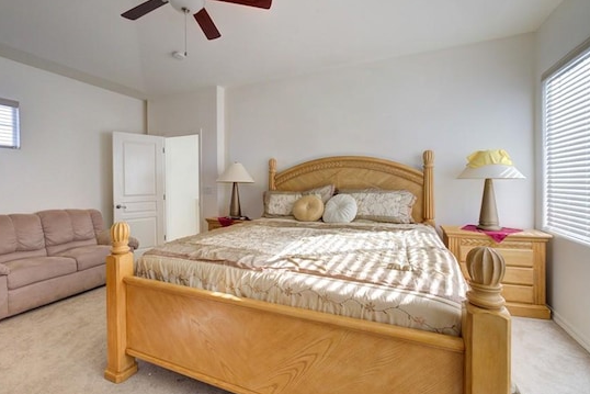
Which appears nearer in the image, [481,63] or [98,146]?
[481,63]

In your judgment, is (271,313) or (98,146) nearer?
(271,313)

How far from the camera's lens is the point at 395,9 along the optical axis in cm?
257

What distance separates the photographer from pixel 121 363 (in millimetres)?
1692

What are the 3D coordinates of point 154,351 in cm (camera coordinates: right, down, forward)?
(-83, 91, 165)

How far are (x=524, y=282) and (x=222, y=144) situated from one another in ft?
12.6

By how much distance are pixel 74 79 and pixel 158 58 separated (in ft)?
4.54

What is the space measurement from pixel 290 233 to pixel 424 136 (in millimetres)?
2021

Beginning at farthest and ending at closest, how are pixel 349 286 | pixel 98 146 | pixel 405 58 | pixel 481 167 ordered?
pixel 98 146
pixel 405 58
pixel 481 167
pixel 349 286

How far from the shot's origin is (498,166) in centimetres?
264

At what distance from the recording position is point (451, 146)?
10.6 ft

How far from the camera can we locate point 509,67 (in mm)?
3011

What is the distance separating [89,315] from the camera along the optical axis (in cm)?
255

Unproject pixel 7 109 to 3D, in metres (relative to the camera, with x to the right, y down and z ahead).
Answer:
(-3.36, -1.02, 3.06)

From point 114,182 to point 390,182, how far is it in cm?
383

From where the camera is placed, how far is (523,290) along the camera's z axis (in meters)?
2.67

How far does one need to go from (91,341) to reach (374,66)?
3.92 meters

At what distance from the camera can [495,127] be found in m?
3.09

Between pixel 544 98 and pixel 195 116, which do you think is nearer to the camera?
pixel 544 98

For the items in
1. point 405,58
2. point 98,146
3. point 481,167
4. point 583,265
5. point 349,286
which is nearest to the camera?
point 349,286

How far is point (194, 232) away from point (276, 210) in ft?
10.7

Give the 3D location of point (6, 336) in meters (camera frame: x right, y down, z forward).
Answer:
(-2.32, 1.11, 2.16)

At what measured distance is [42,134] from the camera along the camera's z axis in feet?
11.1
